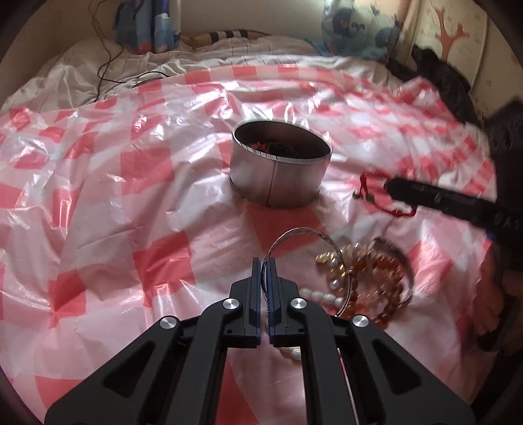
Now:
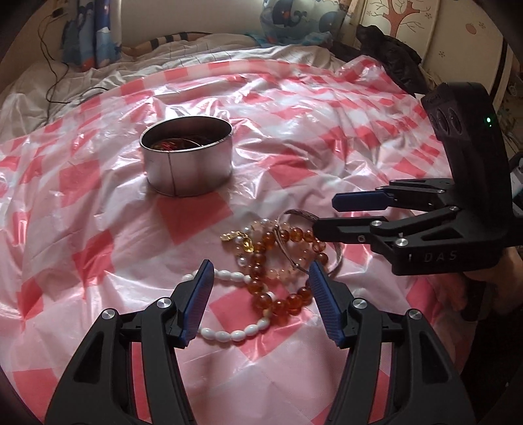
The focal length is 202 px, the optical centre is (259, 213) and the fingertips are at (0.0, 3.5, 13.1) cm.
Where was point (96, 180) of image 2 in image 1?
[168, 171]
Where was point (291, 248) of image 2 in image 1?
[374, 275]
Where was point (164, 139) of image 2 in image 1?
[255, 140]
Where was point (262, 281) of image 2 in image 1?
[354, 306]
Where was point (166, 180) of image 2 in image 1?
[258, 186]
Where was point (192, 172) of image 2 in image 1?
[290, 183]
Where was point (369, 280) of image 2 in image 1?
[434, 311]
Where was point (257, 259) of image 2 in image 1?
[350, 283]
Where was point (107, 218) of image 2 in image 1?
[183, 217]
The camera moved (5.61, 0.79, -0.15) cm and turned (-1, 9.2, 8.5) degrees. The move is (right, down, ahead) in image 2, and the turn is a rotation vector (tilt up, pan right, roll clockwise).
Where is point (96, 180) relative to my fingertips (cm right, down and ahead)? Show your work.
Same point in image 1: (168, 171)
Lens distortion: too large to triangulate
Depth ≈ 16.5 cm
Right of the camera ≈ -18.0 cm
Down from the camera ≈ -3.6 cm
From the fingertips = (right, down, depth) - fingertips = (-18.0, -3.6, 16.5) - (0.0, 3.5, 13.1) = (-18.0, -7.1, 3.4) cm
Is that point where the fingertips would close? no
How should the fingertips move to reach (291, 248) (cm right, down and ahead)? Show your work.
Same point in image 1: (374, 275)
Lens distortion: too large to triangulate
Depth ≈ 16.4 cm
Right of the camera = (x - centre x) × depth / focal length = (291 - 259) × 16.4 / 202 = 2.6 cm
Down from the camera = (y - centre y) × depth / focal length = (248 - 213) × 16.4 / 202 = 2.8 cm
From the fingertips = (right, down, depth) - fingertips = (2.6, 2.8, 16.4) - (0.0, 3.5, 13.1) = (2.6, -0.7, 3.3) cm
Is that point where the fingertips would close? no
